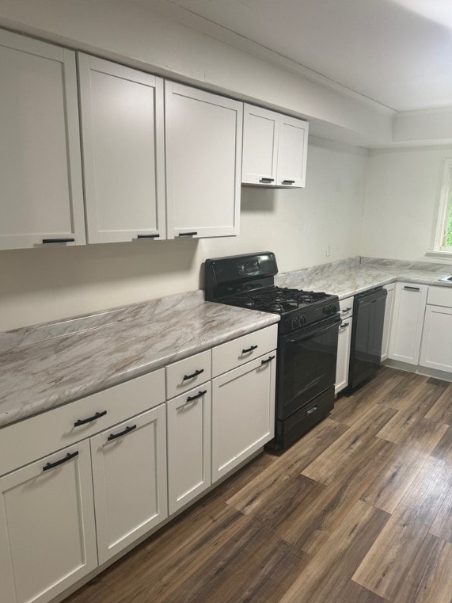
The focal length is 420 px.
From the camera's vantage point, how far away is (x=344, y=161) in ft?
13.9

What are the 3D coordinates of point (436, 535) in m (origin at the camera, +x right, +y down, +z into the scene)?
(1.06, 1.17, 2.10)

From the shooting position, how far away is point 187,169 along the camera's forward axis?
2.22m

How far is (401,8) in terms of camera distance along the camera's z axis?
187cm

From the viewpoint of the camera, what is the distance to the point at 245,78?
2.35 meters

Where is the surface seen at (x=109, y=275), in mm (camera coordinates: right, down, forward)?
(-637, -143, 2291)

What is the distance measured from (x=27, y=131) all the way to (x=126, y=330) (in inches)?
40.5

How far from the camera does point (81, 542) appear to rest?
165cm

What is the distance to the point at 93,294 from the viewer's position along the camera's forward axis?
2.22 metres

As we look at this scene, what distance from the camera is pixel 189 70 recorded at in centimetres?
204

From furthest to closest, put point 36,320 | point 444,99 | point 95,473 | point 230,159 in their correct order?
1. point 444,99
2. point 230,159
3. point 36,320
4. point 95,473

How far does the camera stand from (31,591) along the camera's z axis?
4.95 feet

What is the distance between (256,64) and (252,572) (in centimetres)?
263

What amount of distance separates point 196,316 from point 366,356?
1.91 metres

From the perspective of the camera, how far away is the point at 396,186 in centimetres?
451

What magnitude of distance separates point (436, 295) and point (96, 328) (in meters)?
3.06

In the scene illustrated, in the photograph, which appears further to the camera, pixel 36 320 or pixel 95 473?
pixel 36 320

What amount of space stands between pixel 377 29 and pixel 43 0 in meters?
1.54

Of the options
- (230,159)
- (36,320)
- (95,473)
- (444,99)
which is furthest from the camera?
(444,99)

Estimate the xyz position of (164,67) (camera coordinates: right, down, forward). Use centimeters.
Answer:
(-28, -107, 192)

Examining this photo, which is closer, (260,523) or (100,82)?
(100,82)

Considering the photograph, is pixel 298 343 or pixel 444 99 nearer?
pixel 298 343

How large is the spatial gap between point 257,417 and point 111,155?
1.65 metres
